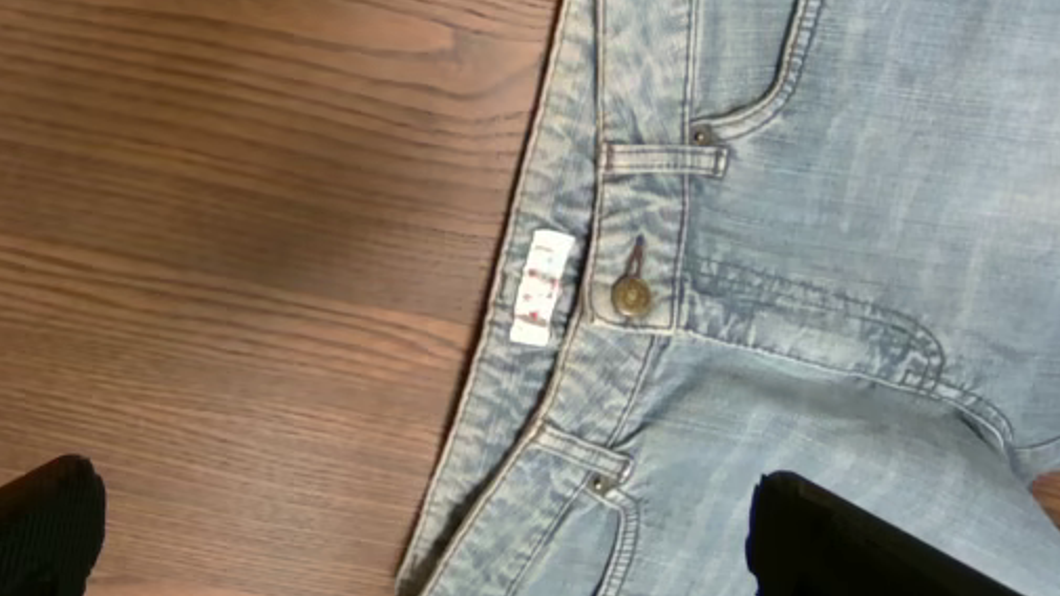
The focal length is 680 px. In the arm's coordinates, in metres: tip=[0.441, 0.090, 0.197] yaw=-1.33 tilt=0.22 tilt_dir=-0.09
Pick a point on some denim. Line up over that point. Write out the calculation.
Denim: pixel (817, 118)
Going straight down, the gripper lands at: (394, 217)
Gap right in the picture ≈ 0.181 m
Gap up in the picture ≈ 0.043 m
Picture right, in the arm's axes = (cos(yaw), sin(yaw)) = (cos(-1.33), sin(-1.33)) = (0.238, -0.971)
Picture up, in the arm's axes = (-sin(yaw), cos(yaw)) = (0.971, 0.238)
Move = gap right · picture right + gap up · picture up = 0.181 · (0.238, -0.971) + 0.043 · (0.971, 0.238) = (0.085, -0.166) m
New position = tip + move = (0.441, 0.090) + (0.085, -0.166) = (0.526, -0.076) m
Length of the move = √(0.085² + (-0.166)²) = 0.186 m
Lined up before moving (within 0.02 m)? 0.186 ≥ 0.02, so no
